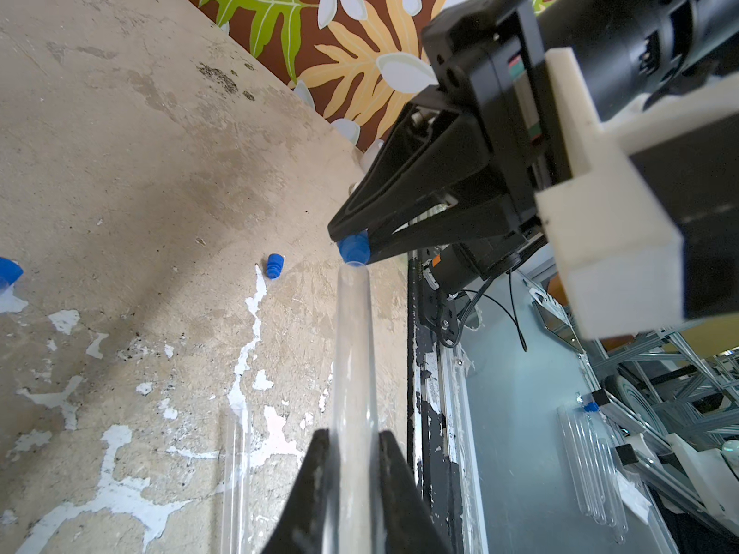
Please tell me the depth of the held tube near column 352, row 359 as seen from the camera. Reply in plain English. Maybe 0.103 metres.
Give me the range from the camera to the loose stopper near column 274, row 265. Reply in plain English. Estimated at 0.297 metres.
Tell me if point column 254, row 352 is beyond 0.2 metres from the camera. yes
